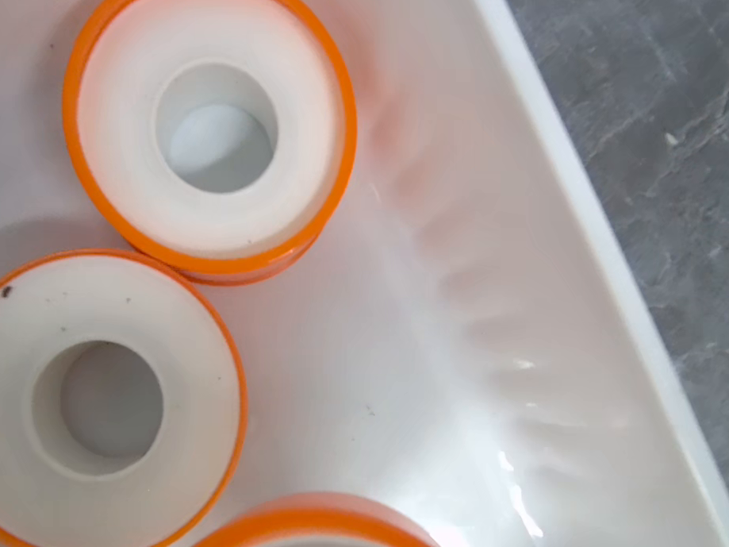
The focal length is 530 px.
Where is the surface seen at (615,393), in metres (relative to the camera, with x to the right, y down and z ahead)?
(0.055, 0.025, 0.120)

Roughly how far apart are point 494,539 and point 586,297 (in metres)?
0.088

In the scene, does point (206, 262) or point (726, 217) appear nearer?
point (206, 262)

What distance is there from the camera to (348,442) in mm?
158

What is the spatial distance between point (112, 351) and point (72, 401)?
1.7 cm

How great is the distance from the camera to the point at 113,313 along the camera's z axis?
123mm

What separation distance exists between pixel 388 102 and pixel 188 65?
0.051 m

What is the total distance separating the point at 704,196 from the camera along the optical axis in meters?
0.198

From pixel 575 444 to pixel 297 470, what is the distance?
0.254 feet

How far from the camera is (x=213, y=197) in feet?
0.439

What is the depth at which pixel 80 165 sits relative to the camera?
12.2cm

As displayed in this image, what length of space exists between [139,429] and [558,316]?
0.375 ft

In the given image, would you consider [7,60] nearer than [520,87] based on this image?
No

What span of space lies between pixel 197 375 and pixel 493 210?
0.080m

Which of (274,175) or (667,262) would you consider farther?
(667,262)

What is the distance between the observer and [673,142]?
198 millimetres

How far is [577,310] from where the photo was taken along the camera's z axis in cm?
12.0

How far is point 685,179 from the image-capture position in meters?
0.197

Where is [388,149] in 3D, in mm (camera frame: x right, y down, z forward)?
(6, -31, 155)

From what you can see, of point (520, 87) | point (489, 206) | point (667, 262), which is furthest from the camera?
point (667, 262)

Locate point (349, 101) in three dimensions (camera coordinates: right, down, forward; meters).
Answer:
(-0.005, -0.039, 0.140)

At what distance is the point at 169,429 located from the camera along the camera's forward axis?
4.85 inches

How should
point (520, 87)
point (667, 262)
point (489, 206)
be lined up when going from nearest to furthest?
point (520, 87) → point (489, 206) → point (667, 262)
